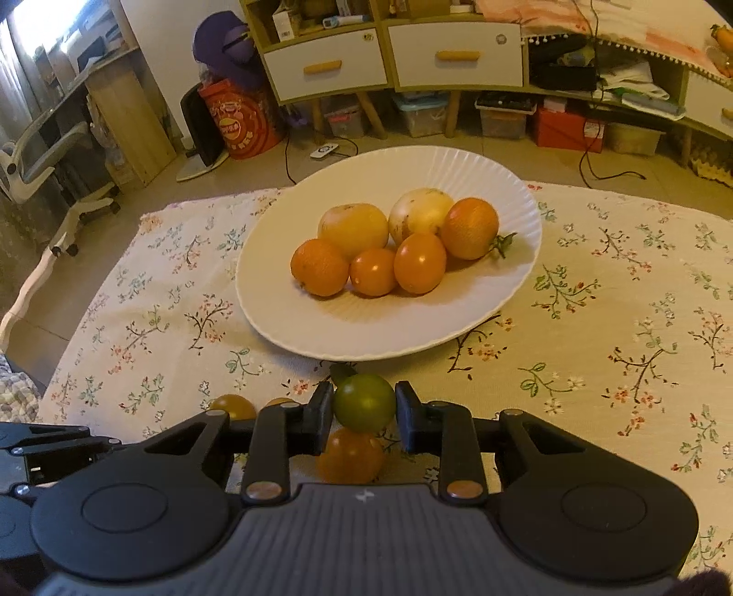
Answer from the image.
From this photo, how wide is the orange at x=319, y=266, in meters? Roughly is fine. 0.04 m
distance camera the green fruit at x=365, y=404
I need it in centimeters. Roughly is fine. 13 cm
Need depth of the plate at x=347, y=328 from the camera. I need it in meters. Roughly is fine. 0.19 m
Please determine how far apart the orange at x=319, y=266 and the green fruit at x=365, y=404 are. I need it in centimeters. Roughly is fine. 10 cm
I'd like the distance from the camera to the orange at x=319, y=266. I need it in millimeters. 204 mm
